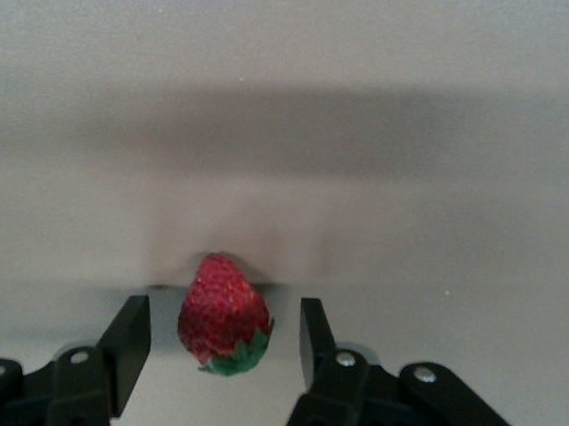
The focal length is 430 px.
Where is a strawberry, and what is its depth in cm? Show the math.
Pixel: (224, 324)
Endpoints: (191, 285), (256, 362)
Size in the image = sqrt((256 - 191)**2 + (362 - 285)**2) = 101 px
Physical size ~ 3.4 cm
Distance = focal length * physical size / size in the image = 430 * 3.4 / 101 = 14.5 cm
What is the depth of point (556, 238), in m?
0.16
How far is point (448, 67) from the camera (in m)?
0.14
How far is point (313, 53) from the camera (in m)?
0.14
